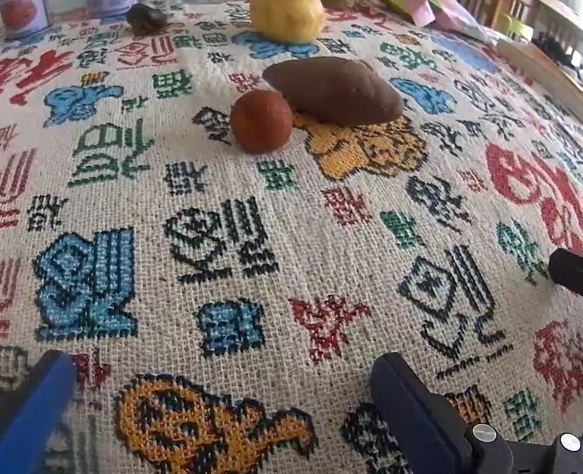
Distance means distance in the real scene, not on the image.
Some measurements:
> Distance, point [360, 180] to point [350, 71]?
approx. 6.3 cm
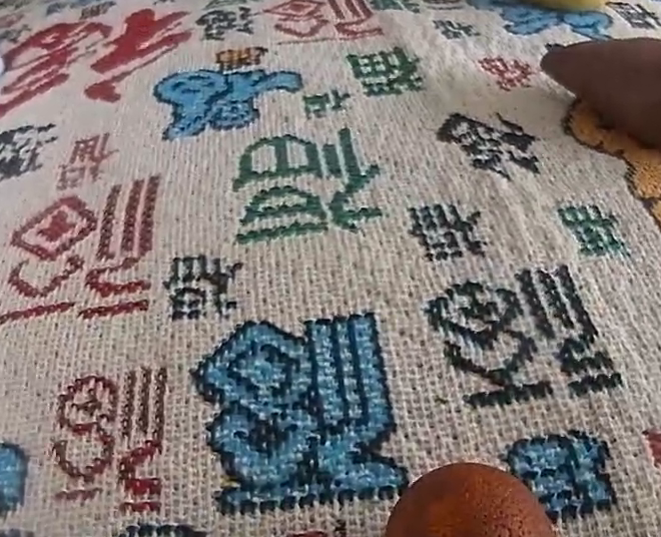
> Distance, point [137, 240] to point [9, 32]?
approx. 27.5 cm
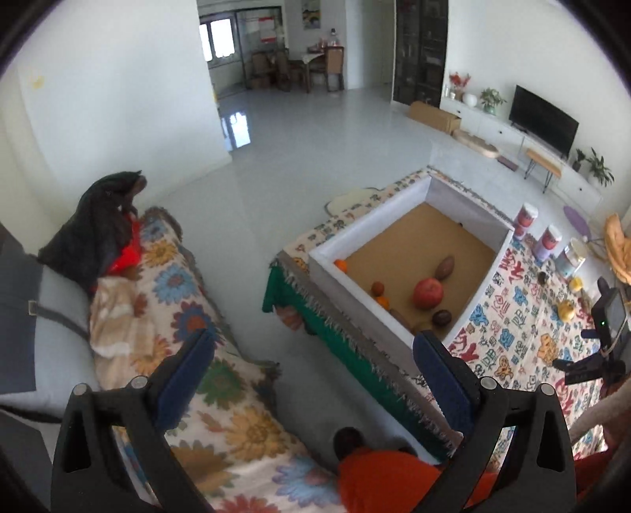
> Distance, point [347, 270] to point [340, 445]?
approx. 64.0 cm
